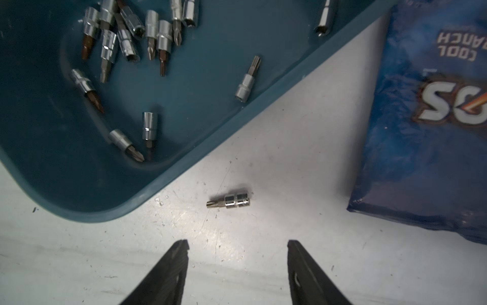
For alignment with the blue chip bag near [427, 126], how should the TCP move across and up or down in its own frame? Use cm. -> 12.7 cm to the right, 5.1 cm up
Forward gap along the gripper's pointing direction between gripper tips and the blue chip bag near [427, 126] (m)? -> around 0.048 m
